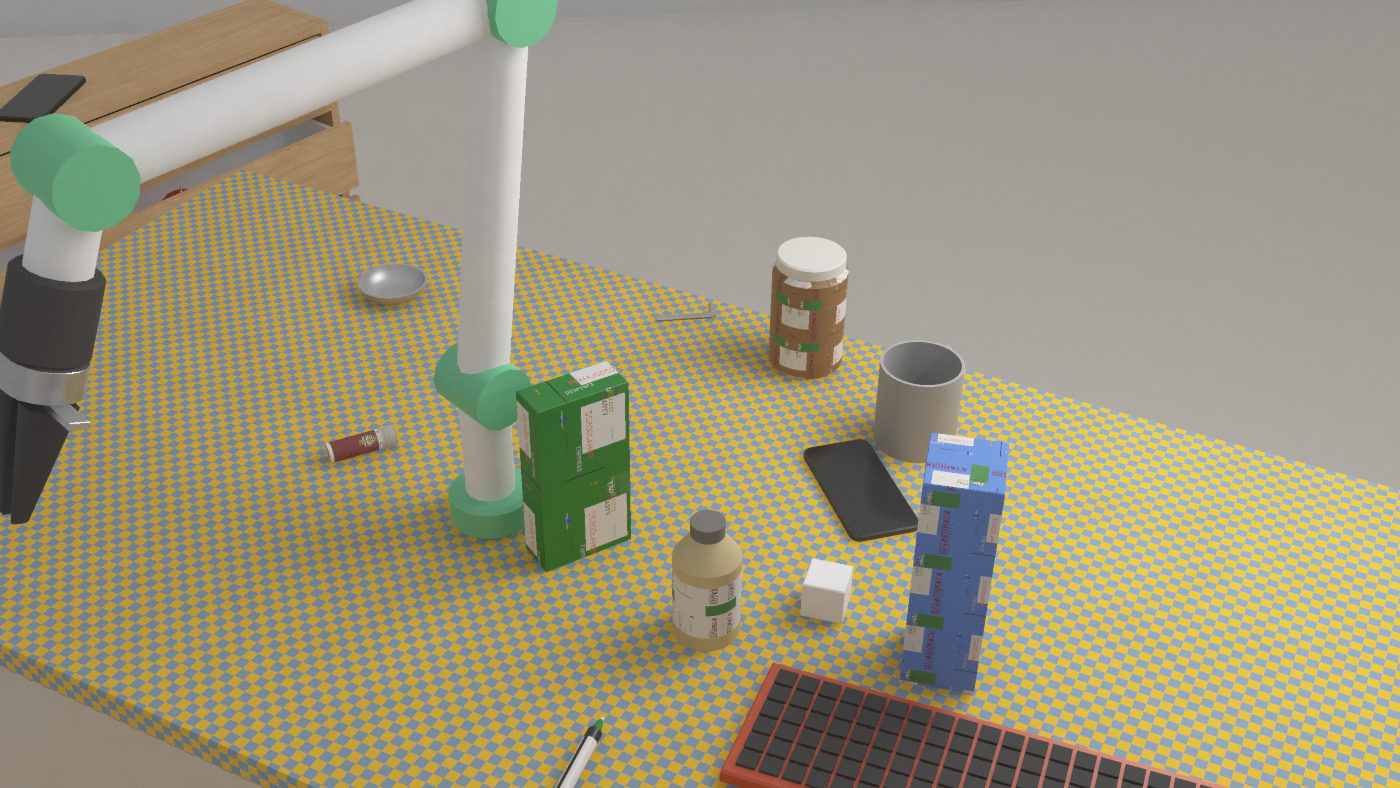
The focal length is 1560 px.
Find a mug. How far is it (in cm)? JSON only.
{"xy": [915, 403], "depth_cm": 152.8}
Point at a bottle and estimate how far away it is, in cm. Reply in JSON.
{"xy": [706, 584], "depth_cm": 130.0}
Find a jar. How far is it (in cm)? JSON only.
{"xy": [808, 307], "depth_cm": 163.1}
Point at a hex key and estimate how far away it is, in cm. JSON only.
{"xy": [689, 316], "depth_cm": 178.4}
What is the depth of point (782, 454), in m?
1.58
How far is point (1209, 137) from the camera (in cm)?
371.0
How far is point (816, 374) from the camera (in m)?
1.68
